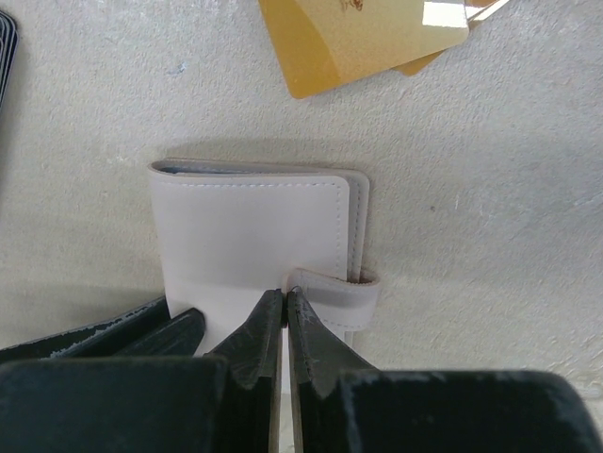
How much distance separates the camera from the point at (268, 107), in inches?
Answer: Close to 5.6 in.
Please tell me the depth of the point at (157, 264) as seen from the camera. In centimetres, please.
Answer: 17.8 cm or so.
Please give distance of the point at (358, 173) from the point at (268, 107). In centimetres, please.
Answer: Best guess: 3.9 cm.
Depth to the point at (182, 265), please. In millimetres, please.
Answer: Looks like 163 mm.
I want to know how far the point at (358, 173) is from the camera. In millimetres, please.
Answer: 145 mm, roughly.
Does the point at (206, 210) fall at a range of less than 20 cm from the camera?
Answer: Yes
